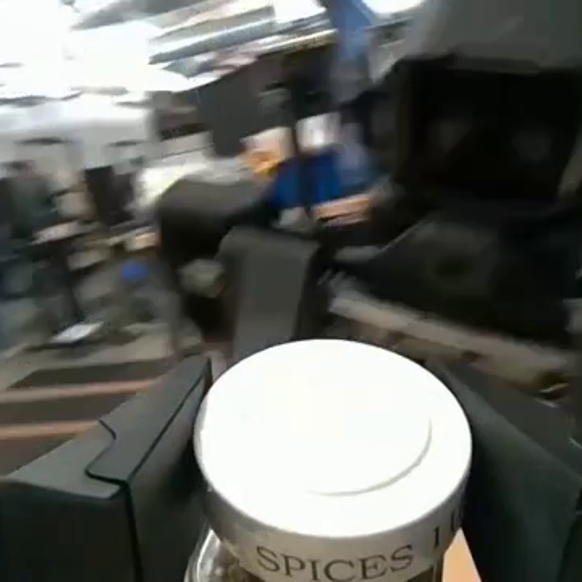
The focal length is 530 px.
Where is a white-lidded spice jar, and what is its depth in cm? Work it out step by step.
Pixel: (332, 442)
Endpoints: (198, 460), (469, 460)
Span in the image = 469 − 198 = 271 px
Actual span ≈ 4.0 cm
Depth = focal length × actual span ÷ span in the image = 530 × 4.0 ÷ 271 = 7.8 cm
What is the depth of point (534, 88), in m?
0.12
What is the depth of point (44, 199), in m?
4.20
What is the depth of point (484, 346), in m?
0.15
